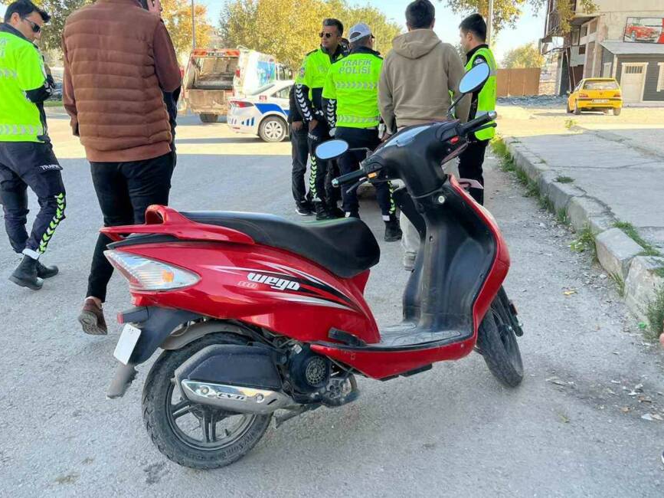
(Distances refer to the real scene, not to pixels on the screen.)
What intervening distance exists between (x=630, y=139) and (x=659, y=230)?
28.5 ft

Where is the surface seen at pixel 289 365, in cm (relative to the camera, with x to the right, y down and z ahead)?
(-17, 47, 252)

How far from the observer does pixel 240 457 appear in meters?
2.60

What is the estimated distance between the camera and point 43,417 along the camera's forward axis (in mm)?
2954

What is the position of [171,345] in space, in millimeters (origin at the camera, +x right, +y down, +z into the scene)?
(-626, 377, 2418)

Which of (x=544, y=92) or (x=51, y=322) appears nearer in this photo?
(x=51, y=322)

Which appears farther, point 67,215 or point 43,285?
point 67,215

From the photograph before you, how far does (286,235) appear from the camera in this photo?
2.50m

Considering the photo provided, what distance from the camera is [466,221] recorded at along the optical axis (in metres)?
3.12

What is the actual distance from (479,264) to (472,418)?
733 millimetres

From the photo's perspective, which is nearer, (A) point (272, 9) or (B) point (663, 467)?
(B) point (663, 467)

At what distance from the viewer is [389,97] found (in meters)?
5.32

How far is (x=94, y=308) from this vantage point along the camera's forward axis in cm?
375

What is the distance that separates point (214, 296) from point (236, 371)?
31 cm

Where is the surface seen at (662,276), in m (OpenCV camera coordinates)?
(2.01, 0.17, 3.85)

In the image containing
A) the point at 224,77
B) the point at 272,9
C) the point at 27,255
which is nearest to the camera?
the point at 27,255

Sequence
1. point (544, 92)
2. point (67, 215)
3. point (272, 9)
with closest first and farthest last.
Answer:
point (67, 215)
point (272, 9)
point (544, 92)

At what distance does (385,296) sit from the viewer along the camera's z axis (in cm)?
455

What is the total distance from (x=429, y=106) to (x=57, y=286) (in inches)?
127

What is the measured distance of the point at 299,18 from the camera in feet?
144

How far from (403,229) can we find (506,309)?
1937 millimetres

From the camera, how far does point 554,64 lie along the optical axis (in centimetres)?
5852

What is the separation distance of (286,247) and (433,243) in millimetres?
984
